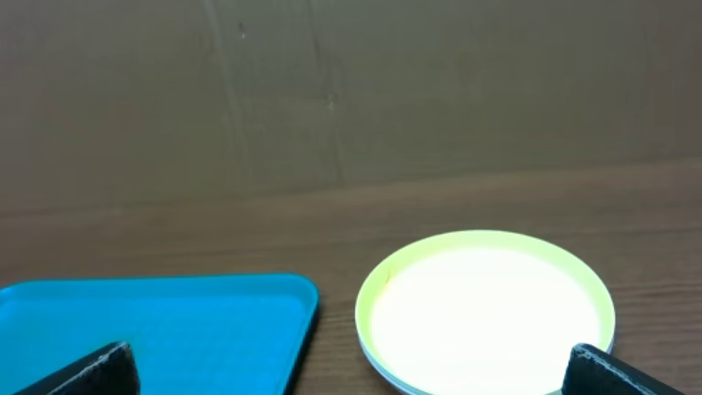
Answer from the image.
Q: whats closer to the camera pixel [639, 127] or pixel [588, 241]
A: Pretty sure it's pixel [588, 241].
Q: whats closer to the camera pixel [522, 302] or pixel [336, 252]
A: Pretty sure it's pixel [522, 302].
Q: whats closer to the camera pixel [639, 167] or pixel [665, 340]
A: Pretty sure it's pixel [665, 340].
Q: distance camera pixel [61, 304]
Round it.
A: Roughly 0.49 m.
Q: Based on this photo, what's the distance between pixel [522, 302] and pixel [639, 127]? Round it.
A: They're about 0.35 m apart.
Q: So how far is pixel [588, 241] from pixel [336, 252]? Round it.
A: About 0.25 m.
